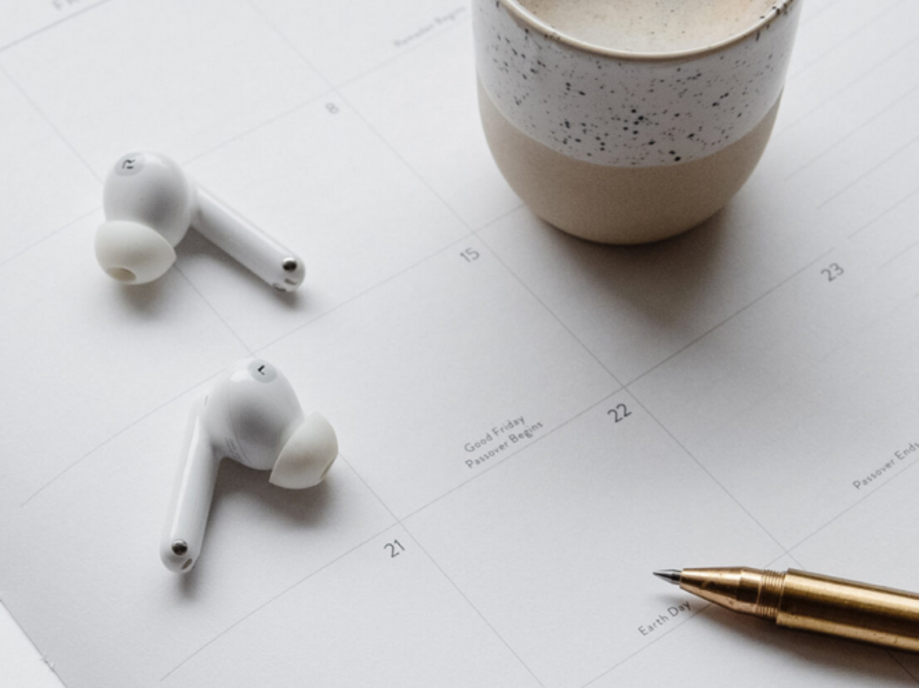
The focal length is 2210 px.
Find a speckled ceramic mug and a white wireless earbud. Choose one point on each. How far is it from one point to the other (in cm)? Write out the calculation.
Speckled ceramic mug: at (624, 98), depth ≈ 30.5 cm
White wireless earbud: at (250, 440), depth ≈ 31.7 cm
Gap in the image plane ≈ 7.0 cm
Depth gap = 31.7 - 30.5 = 1.2 cm
Total distance = sqrt(gap in the image plane^2 + depth gap^2) = sqrt(7.0^2 + 1.2^2) = 7.1 cm
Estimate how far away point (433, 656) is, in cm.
30.8
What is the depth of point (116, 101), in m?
0.356
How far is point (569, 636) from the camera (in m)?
0.308
